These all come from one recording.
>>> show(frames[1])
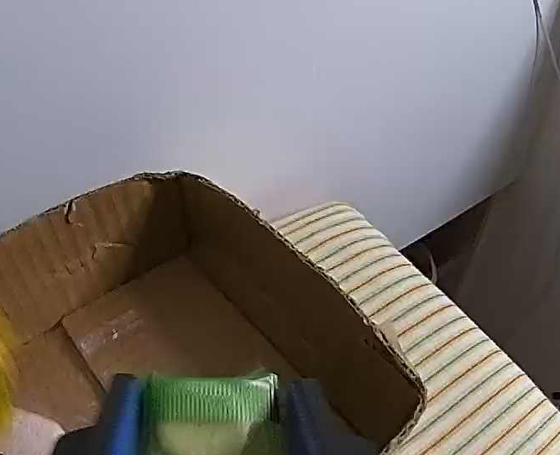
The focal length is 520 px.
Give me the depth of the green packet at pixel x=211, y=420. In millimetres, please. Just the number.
111
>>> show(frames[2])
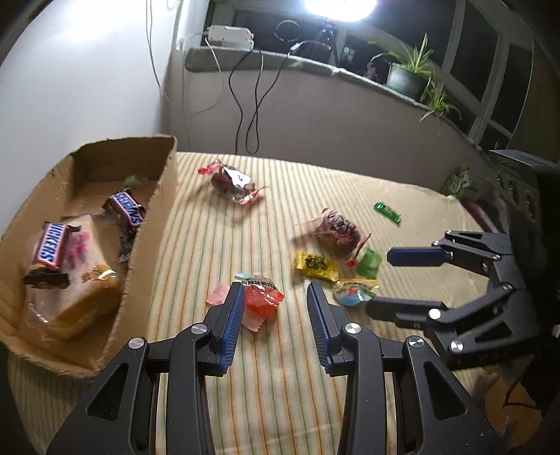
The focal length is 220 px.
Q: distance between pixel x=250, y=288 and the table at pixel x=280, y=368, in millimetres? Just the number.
65
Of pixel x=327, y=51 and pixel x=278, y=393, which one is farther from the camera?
pixel x=327, y=51
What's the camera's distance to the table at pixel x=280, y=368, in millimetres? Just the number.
133
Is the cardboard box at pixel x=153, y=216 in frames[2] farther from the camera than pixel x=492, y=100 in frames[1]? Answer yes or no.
No
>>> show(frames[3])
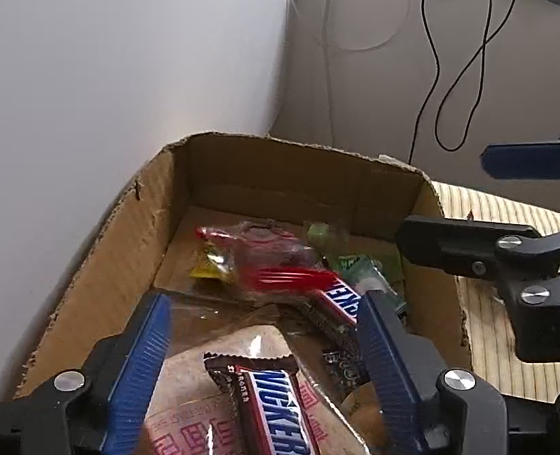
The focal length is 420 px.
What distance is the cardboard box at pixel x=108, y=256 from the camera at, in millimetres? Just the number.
196
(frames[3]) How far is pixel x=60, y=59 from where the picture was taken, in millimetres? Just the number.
140
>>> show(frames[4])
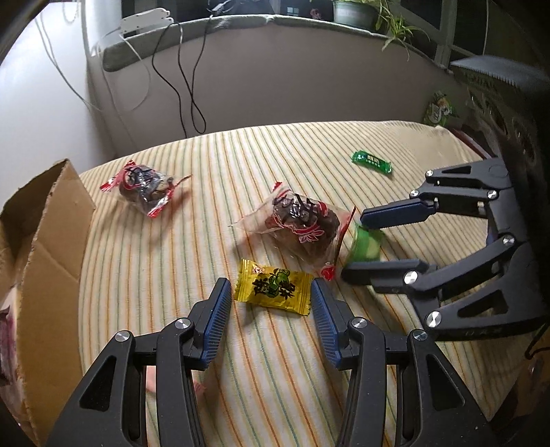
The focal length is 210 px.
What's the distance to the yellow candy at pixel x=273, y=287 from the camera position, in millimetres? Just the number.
120
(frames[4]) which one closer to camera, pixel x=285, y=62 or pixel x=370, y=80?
pixel x=285, y=62
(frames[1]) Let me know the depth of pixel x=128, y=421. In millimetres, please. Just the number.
98
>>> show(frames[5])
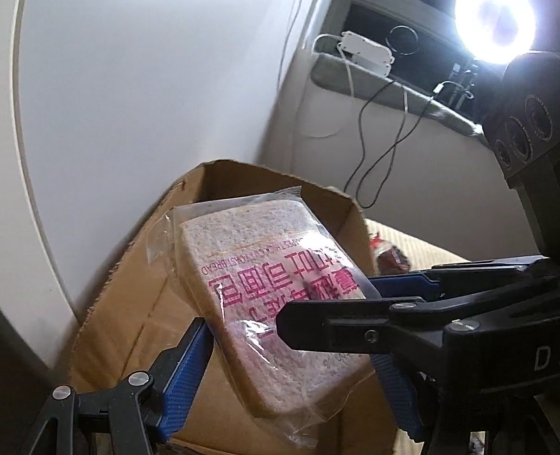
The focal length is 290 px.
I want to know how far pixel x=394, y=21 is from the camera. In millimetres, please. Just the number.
1041
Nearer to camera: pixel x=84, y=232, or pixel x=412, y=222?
pixel x=84, y=232
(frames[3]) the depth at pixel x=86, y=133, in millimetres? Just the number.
176
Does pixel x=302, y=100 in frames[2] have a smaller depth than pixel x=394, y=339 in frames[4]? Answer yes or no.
No
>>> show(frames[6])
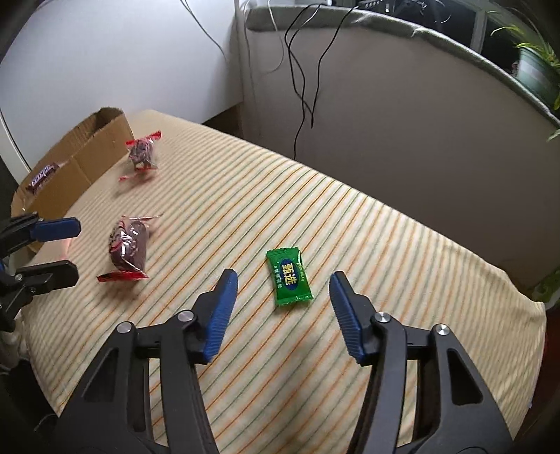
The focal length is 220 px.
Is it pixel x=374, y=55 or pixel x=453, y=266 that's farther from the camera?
pixel x=374, y=55
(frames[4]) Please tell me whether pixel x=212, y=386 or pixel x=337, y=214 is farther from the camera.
pixel x=337, y=214
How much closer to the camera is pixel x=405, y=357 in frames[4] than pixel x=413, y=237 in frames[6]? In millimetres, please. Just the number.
110
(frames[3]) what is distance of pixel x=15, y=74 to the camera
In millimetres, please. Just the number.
118
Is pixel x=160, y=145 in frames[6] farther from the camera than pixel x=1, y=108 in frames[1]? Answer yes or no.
Yes
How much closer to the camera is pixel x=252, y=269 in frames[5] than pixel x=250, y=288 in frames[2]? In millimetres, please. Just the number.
38
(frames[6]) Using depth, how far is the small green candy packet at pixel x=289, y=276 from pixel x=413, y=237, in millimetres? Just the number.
119
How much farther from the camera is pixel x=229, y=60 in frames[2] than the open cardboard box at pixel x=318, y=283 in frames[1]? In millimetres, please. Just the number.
238
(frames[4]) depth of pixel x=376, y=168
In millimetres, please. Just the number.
207
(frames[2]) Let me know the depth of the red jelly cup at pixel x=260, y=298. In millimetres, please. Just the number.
152
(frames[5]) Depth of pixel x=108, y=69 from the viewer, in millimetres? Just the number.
104
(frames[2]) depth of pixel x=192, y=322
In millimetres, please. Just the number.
145
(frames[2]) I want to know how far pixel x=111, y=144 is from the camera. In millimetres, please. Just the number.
205
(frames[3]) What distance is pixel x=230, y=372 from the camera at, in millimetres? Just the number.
162
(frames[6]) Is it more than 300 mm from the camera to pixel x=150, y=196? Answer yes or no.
No
